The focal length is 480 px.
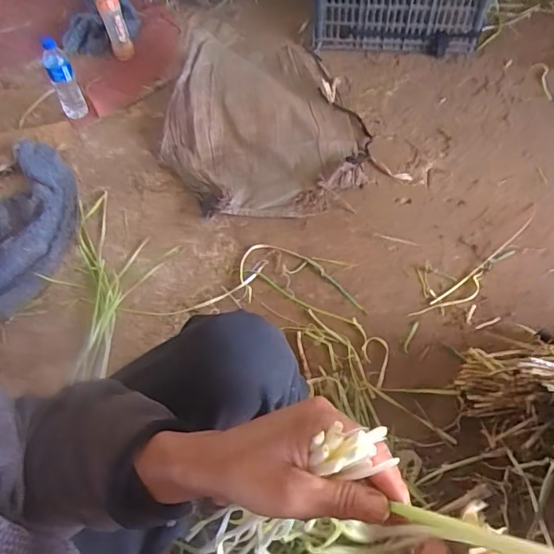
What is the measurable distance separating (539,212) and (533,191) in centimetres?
6.4

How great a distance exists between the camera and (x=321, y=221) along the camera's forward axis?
1.111 m

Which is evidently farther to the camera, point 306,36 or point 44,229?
point 306,36

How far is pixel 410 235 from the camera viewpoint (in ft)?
3.495

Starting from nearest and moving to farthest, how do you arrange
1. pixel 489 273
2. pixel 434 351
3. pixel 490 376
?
pixel 490 376 < pixel 434 351 < pixel 489 273

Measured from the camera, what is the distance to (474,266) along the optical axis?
1.016 m

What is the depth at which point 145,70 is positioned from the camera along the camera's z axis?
1571 millimetres

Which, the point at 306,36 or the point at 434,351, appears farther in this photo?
the point at 306,36

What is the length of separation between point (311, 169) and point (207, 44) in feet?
1.639

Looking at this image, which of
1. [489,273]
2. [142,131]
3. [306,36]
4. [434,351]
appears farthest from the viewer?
[306,36]

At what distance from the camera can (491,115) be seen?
131.7 centimetres

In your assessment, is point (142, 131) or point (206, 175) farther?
point (142, 131)

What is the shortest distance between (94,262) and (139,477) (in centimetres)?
81.4

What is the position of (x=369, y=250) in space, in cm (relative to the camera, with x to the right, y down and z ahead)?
(20.3, -5.9, 105.1)

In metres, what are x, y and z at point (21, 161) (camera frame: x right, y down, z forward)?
(-0.657, -0.296, 1.235)

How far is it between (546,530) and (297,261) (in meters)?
0.637

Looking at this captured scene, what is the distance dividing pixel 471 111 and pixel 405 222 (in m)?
0.491

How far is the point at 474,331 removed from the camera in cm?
92.4

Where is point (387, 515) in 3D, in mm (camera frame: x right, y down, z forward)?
(60, 130, 262)

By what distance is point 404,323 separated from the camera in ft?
3.068

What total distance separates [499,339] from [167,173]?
2.758 ft

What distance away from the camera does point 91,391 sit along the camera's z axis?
1.285 ft

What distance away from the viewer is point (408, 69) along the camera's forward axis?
1418 millimetres
